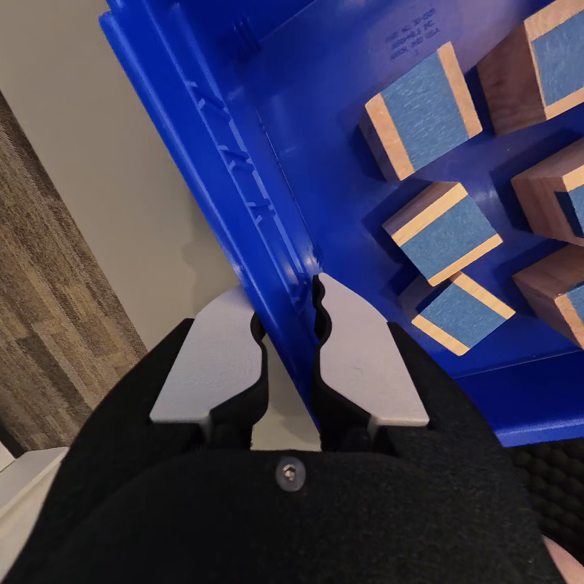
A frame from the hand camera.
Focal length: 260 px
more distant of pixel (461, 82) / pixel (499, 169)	pixel (499, 169)
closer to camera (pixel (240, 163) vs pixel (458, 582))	pixel (458, 582)
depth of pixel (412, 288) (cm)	17.4
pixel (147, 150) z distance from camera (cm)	18.3
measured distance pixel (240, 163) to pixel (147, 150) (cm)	11.8
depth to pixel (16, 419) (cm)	163.6
